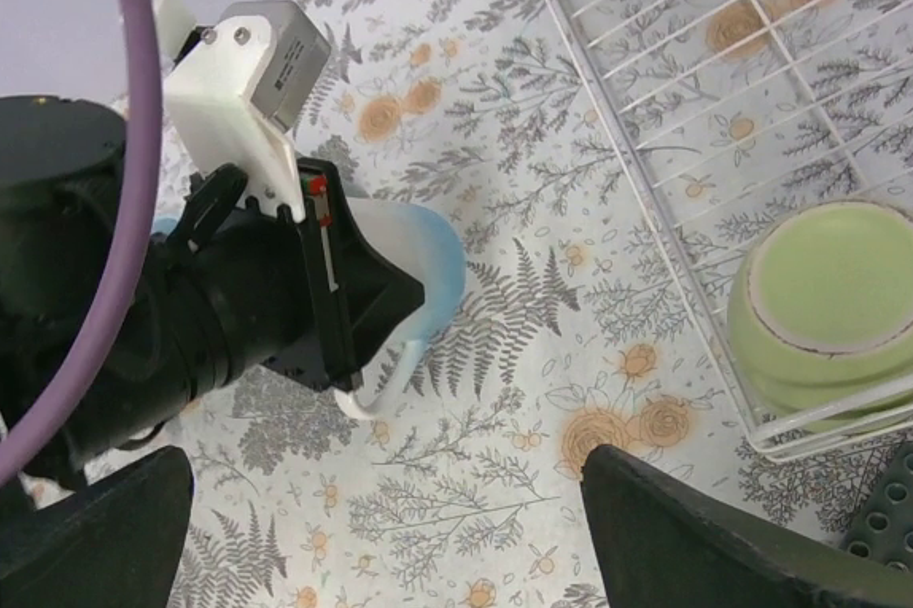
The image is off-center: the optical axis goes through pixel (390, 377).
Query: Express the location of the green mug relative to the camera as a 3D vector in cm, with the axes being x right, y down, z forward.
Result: (15.3, -2.2, 22.2)
